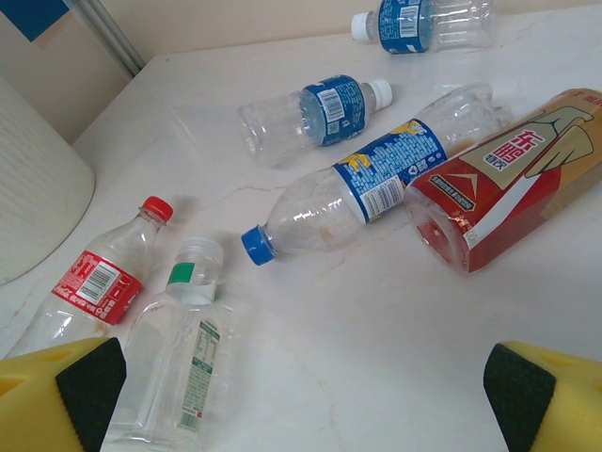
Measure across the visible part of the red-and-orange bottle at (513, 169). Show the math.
True size ~ 6.6 cm
Edges: (495, 137), (544, 221)
Apparent size = sqrt((544 - 495)**2 + (221 - 137)**2) = 97 px
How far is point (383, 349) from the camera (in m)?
0.256
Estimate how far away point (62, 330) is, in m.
0.310
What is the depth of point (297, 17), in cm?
53.9
